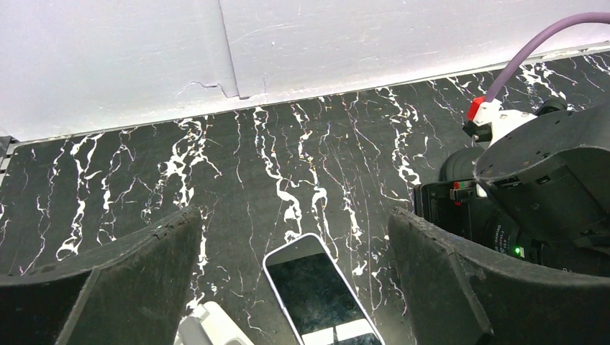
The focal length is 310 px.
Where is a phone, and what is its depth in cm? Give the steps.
Position in the image: (329, 320)
Endpoints: (289, 321), (349, 285)
Apparent size = sqrt((349 - 289)^2 + (321 - 285)^2) = 70 px
Real size: about 7.5 cm
Distance = focal length * real size / apparent size = 310 * 7.5 / 70 = 33.2 cm
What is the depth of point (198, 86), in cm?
48.2
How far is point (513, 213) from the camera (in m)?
0.173
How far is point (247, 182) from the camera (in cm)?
42.9
